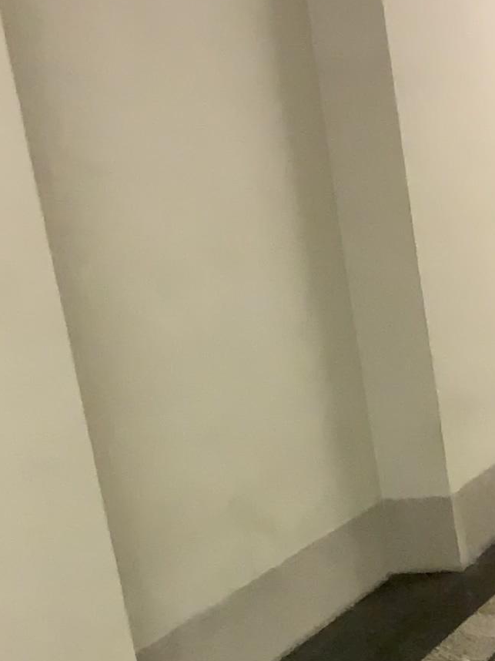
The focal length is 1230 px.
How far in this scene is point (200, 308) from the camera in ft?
12.4

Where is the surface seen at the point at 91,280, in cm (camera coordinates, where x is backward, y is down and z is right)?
(-337, -14, -42)

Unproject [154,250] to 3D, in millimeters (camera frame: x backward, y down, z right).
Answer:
(-3620, -229, -270)

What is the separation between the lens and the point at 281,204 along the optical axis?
13.9 feet

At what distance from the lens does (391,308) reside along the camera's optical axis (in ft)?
14.7

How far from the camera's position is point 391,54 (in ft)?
14.3

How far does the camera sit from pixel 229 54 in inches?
159

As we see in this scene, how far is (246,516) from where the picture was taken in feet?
12.8

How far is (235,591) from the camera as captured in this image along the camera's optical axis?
12.5 feet

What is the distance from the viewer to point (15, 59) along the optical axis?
3.23m

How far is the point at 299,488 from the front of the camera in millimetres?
4175
